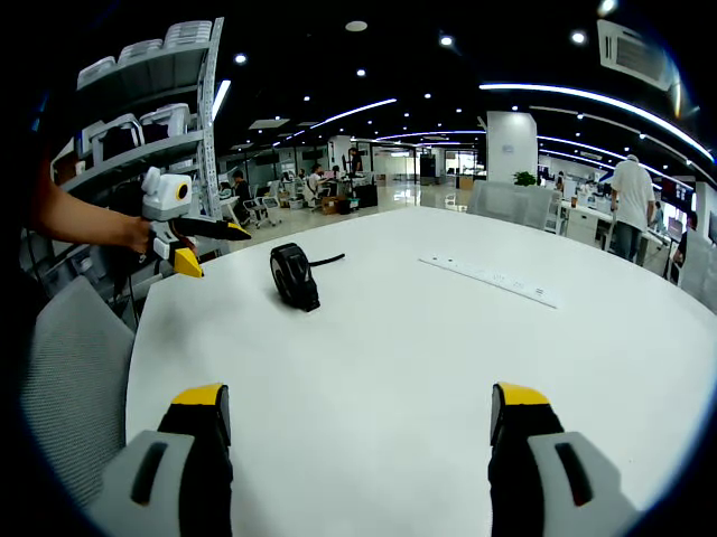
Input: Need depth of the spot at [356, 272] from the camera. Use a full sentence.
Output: From the viewpoint of this photo, the spot at [356, 272] is 0.45 meters away.
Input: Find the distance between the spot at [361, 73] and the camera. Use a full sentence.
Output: Measured from the camera, the spot at [361, 73] is 3.03 meters away.
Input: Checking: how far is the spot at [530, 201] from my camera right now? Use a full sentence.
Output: The camera is separated from the spot at [530, 201] by 0.86 meters.
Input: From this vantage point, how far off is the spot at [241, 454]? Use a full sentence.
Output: The spot at [241, 454] is at a depth of 0.14 meters.
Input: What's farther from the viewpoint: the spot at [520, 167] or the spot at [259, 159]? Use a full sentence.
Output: Depth comparison of the spot at [520, 167] and the spot at [259, 159]: the farther is the spot at [259, 159].
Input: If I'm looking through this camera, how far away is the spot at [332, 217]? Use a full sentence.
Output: Seen from the camera, the spot at [332, 217] lies at a depth of 4.55 meters.
